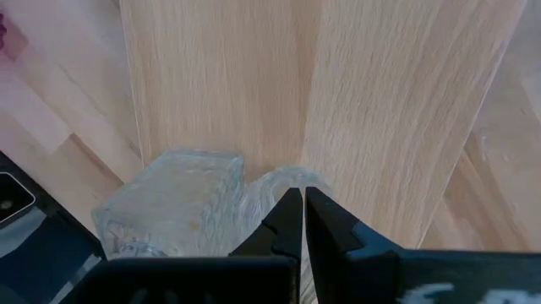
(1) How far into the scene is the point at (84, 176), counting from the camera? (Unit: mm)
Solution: 275 millimetres
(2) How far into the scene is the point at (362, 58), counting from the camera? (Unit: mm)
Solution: 139 millimetres
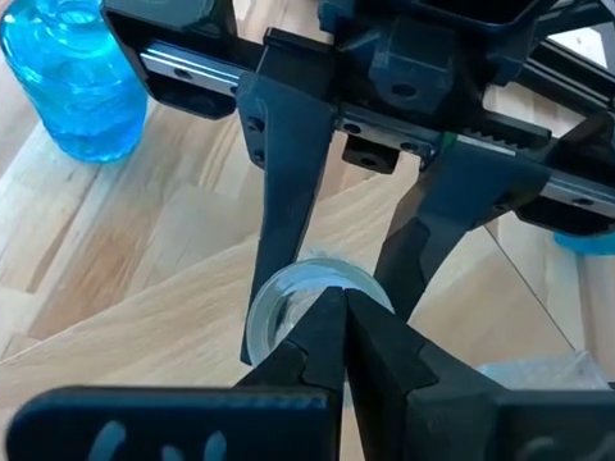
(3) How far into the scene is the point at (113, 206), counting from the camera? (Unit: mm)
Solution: 258 millimetres
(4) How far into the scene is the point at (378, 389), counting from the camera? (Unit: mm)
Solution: 73 millimetres
